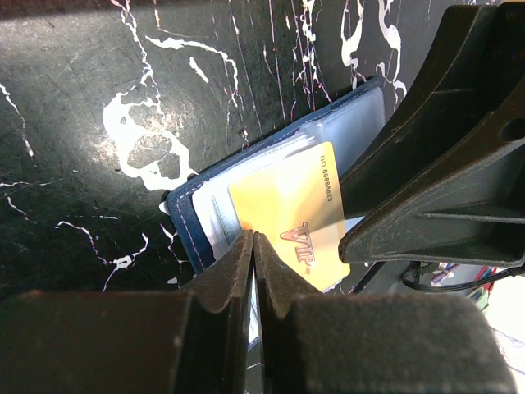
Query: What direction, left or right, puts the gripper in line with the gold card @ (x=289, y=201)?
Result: right
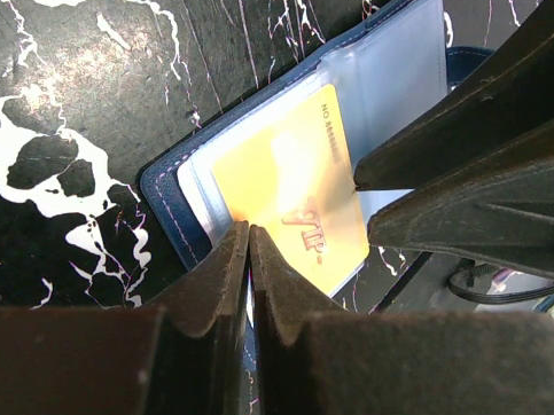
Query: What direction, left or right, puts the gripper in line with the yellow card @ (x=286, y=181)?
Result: right
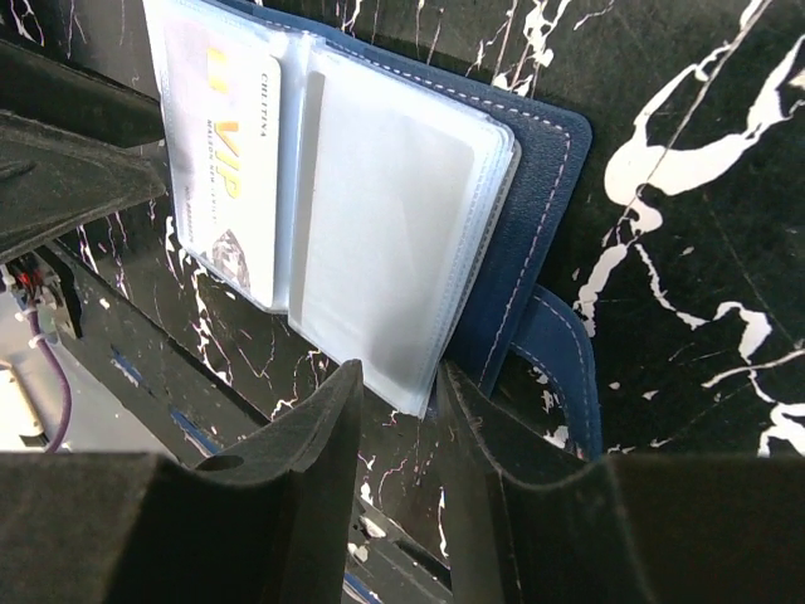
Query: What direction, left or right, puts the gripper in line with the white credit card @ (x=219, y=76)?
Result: left
